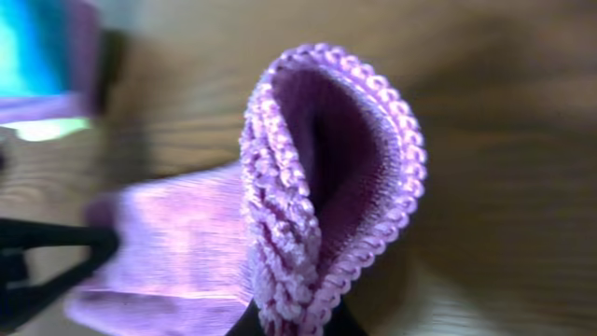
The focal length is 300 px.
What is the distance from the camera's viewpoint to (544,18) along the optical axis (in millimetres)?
116

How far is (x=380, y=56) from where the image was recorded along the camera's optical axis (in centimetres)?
15.0

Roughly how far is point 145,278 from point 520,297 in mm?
214

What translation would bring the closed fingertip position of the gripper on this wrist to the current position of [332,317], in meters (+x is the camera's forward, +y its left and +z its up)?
(-0.037, -0.007, 0.006)

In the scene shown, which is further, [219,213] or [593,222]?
[219,213]

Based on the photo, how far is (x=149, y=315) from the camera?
0.198 metres

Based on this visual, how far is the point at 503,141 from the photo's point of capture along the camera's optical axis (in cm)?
11.6

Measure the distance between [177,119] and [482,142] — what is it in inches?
7.98

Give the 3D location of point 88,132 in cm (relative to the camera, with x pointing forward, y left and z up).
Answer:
(31.6, 21.9, 3.7)

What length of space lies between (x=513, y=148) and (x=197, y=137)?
0.604ft

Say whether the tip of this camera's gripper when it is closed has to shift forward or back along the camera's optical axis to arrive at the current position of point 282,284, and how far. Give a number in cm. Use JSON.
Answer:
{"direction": "back", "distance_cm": 2.4}

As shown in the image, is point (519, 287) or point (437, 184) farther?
point (437, 184)

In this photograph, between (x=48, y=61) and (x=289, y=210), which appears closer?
(x=289, y=210)

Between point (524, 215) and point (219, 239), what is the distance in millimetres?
148

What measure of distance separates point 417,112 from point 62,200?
35.9cm

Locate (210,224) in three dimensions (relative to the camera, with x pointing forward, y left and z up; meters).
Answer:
(0.185, 0.052, -0.035)

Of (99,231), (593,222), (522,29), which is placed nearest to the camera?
(593,222)

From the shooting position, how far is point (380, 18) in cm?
15.4

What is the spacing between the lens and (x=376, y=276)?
13.2 cm

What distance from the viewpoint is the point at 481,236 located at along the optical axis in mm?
114

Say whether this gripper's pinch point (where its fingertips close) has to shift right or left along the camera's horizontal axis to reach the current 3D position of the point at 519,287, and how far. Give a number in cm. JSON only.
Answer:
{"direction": "right", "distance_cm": 7.9}

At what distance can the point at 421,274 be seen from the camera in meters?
0.123

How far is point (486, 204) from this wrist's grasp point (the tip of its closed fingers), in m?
0.079

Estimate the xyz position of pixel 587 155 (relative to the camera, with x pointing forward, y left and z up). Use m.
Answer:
(0.102, -0.099, 0.004)

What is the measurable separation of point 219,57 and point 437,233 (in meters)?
0.183

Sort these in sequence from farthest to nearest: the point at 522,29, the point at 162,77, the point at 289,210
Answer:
the point at 162,77 → the point at 522,29 → the point at 289,210

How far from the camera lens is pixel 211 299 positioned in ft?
0.582
